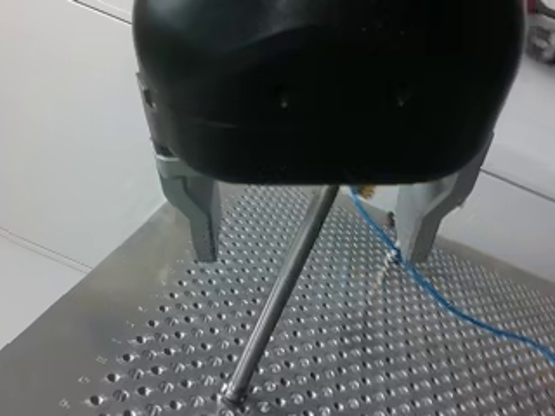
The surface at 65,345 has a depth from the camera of 12.5 inches.
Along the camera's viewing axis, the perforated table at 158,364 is 13.1 inches out.
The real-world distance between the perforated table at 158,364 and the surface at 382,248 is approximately 14.7 inches.
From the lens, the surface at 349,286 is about 20.7 inches away.
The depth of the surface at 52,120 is 51.8 inches.
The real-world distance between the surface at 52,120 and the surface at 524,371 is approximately 47.1 inches.
